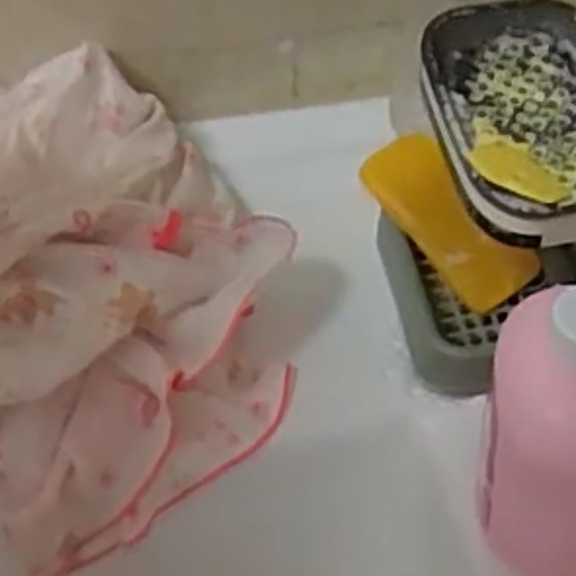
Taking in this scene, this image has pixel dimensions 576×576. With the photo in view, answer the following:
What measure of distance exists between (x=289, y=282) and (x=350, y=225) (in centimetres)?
4.6

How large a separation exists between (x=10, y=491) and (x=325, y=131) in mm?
263

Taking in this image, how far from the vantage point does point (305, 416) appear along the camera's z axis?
0.538 m

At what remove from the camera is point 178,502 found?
0.525m

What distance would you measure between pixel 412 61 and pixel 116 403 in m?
0.256

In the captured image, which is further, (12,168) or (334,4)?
(334,4)

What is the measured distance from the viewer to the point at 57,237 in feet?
1.668

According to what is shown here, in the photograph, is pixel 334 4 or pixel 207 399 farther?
pixel 334 4

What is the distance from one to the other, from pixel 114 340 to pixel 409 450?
0.152 meters

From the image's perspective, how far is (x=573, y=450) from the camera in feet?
1.312

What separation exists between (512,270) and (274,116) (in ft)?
0.580

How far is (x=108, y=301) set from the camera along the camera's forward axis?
1.637ft

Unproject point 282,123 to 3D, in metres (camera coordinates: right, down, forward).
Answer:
(-0.002, -0.092, 0.630)

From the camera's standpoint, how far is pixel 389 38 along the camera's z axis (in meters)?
0.609

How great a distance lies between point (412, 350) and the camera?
542 millimetres

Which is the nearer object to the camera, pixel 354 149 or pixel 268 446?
pixel 268 446

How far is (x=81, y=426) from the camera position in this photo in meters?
0.498

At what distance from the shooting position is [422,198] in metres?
0.550

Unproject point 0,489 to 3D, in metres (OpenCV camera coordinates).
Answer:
(-0.130, 0.092, 0.500)

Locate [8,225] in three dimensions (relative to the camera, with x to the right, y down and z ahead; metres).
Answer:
(-0.121, -0.026, 0.493)

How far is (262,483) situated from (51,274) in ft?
0.463
